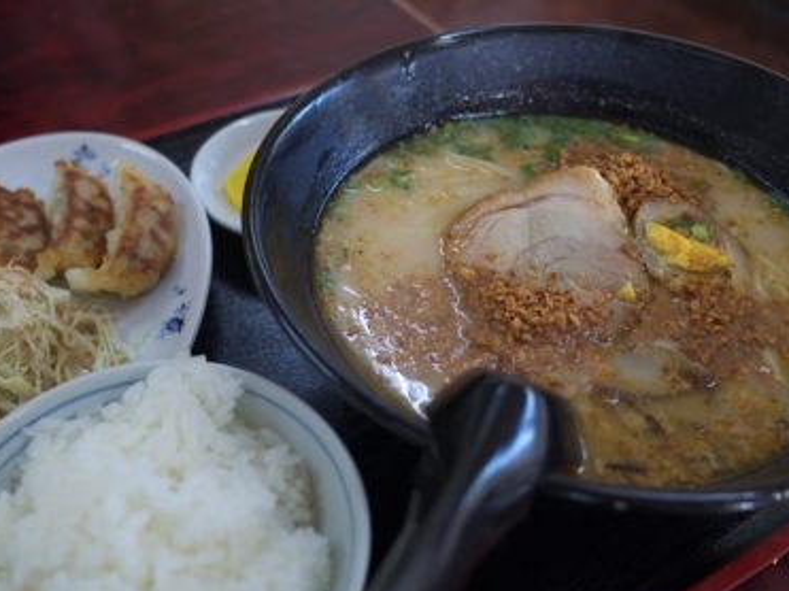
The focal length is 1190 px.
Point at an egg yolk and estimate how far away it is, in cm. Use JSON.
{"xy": [683, 249], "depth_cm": 39.0}
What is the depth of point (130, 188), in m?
0.447
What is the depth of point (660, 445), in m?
0.349
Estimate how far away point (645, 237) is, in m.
0.397
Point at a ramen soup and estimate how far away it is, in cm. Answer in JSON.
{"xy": [592, 288], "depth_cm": 38.3}
